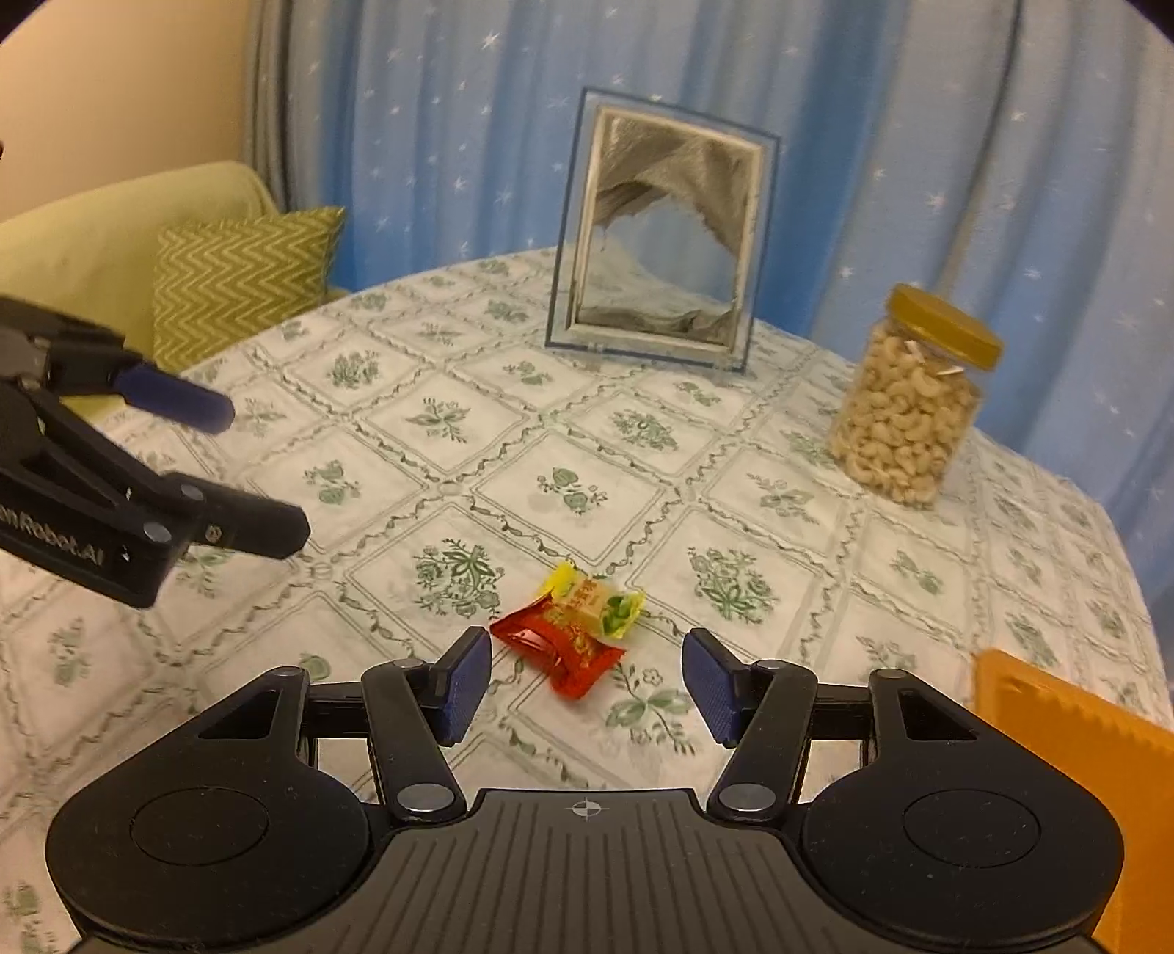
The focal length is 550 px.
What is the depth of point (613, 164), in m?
0.363
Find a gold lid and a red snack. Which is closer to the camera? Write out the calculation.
Gold lid: pixel (923, 312), depth ≈ 29.9 cm
Red snack: pixel (540, 630), depth ≈ 20.8 cm
Depths: 20.8 < 29.9
Closer: red snack
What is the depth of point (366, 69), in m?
0.747
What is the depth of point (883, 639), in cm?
25.0
